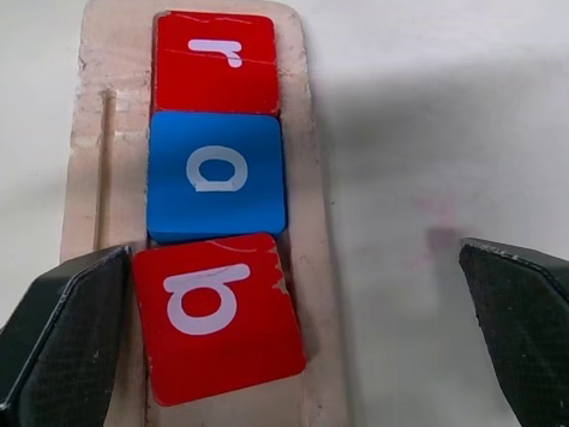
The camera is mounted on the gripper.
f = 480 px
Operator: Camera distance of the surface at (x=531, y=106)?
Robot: 5.7 inches
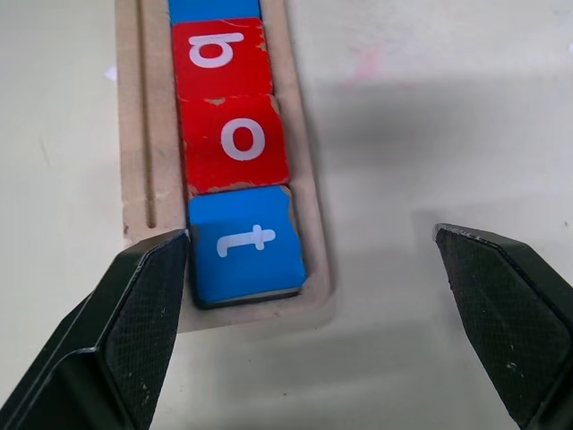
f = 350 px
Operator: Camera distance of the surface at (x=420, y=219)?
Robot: 5.5 inches
